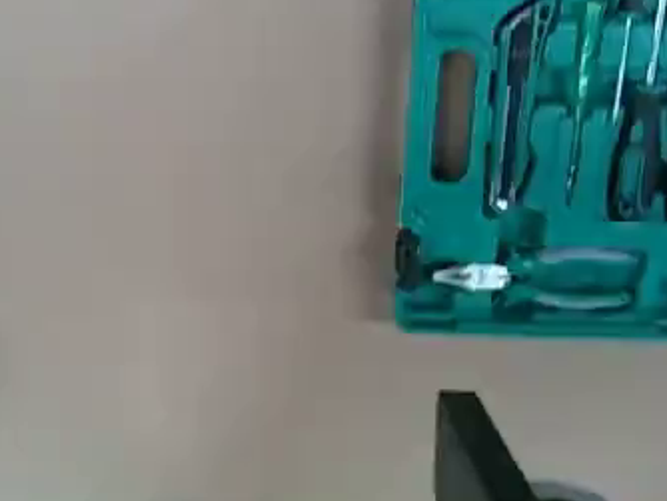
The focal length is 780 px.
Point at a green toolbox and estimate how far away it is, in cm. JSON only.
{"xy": [648, 100], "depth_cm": 56.9}
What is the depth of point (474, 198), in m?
0.59
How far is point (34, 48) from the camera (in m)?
0.60
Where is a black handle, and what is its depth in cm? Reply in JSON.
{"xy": [636, 180], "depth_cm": 58.5}
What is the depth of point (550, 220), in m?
0.60
